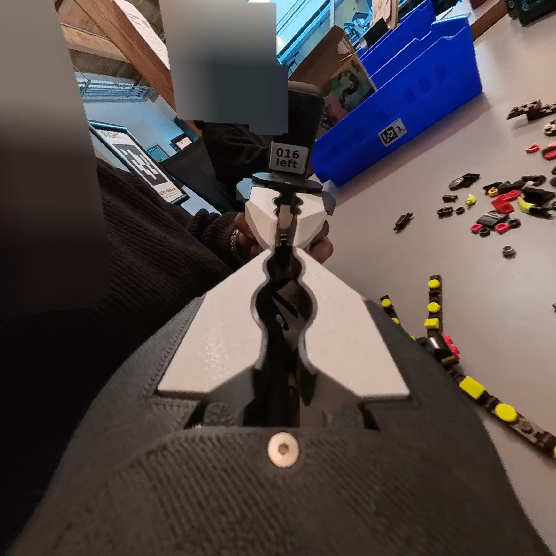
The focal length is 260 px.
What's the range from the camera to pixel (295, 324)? approx. 321 millimeters
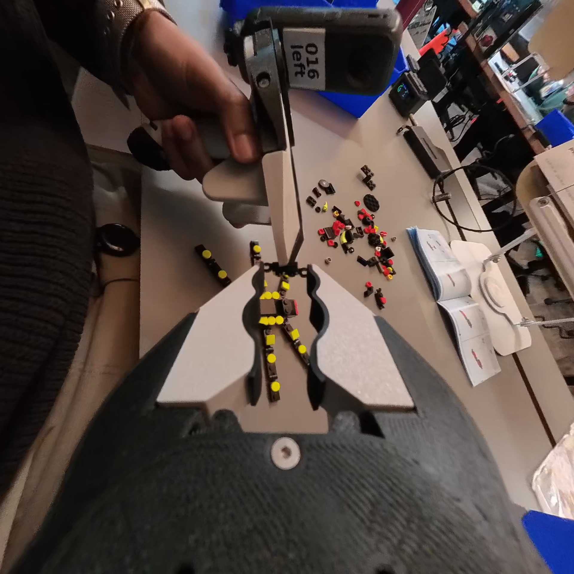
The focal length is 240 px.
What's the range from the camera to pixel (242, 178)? approx. 152 millimeters
